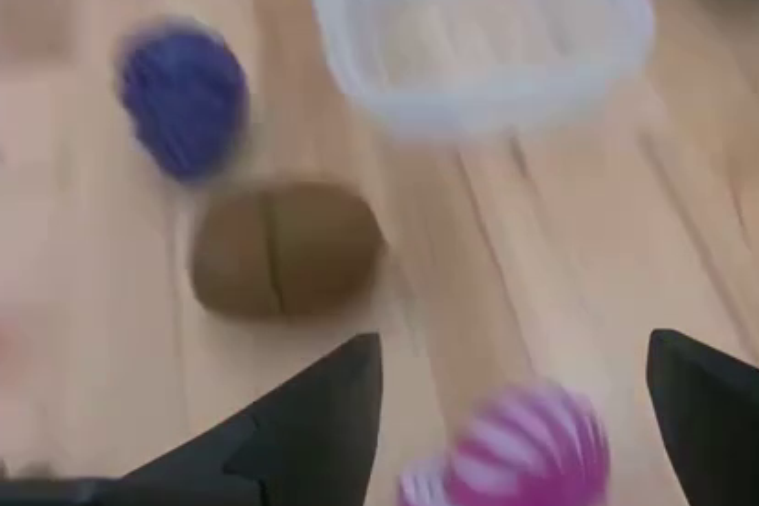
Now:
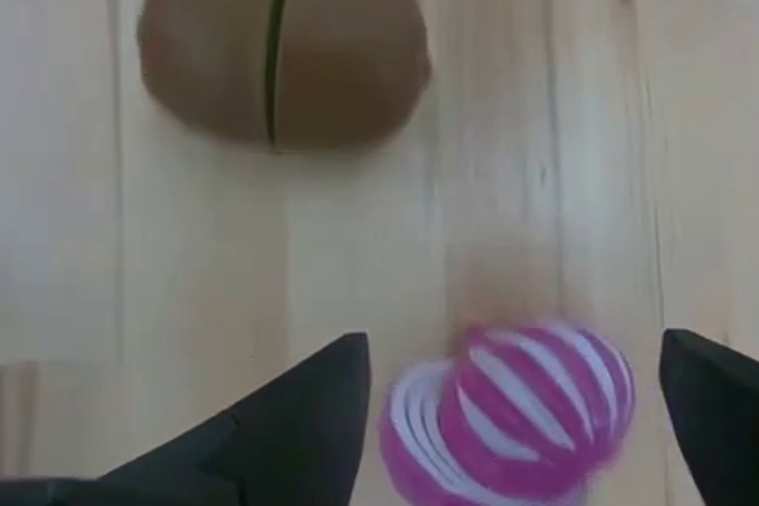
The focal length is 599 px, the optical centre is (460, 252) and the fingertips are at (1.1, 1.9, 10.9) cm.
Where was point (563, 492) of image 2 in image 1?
out of view
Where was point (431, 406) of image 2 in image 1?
[437, 479]
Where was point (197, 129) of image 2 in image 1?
[233, 318]
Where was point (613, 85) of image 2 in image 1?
[533, 227]
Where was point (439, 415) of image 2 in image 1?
[443, 482]
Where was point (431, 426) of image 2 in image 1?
[438, 492]
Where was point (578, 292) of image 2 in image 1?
[544, 370]
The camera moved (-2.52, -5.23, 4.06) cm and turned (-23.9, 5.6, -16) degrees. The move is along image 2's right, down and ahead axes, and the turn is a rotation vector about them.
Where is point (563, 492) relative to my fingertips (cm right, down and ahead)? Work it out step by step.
Match in image 1: out of view, so can't triangulate
Estimated depth ~ 13.8 cm
Right of the camera = (x - centre x) * depth / focal length = (563 - 460) * 13.8 / 599 = 2.4 cm
Down from the camera = (y - centre y) * depth / focal length = (492 - 252) * 13.8 / 599 = 5.5 cm
Offset = (right, down, depth) - fingertips = (2.4, 5.5, 13.8) - (1.1, 1.9, 10.9) = (1.3, 3.6, 2.9) cm
Between the fingers? no
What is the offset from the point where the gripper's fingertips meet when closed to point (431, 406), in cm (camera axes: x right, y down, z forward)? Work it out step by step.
Match in image 1: (437, 479)
Lens distortion: small
Without the rotation = (437, 479) rotated by (23.9, -5.6, 16) degrees = (356, 201)
Parallax in y = 201 - 406 = -205 px
Pixels from centre = 201 - 252 = -51 px
Depth = (focal length * move down - pixels from centre * move ahead) / parallax = (599 * (-5.23) - (-51) * 4.06) / (-205) = (-3132.77 - (-207.06)) / (-205) = -2925.71 / (-205) = 14.3 cm
Right of the camera = (x - centre x) * depth / focal length = (431 - 460) * 14.3 / 599 = -0.7 cm
Down from the camera = (y - centre y) * depth / focal length = (406 - 252) * 14.3 / 599 = 3.7 cm
Offset = (right, down, depth) - fingertips = (-0.7, 3.7, 14.3) - (1.1, 1.9, 10.9) = (-1.8, 1.8, 3.4) cm
Between the fingers? no
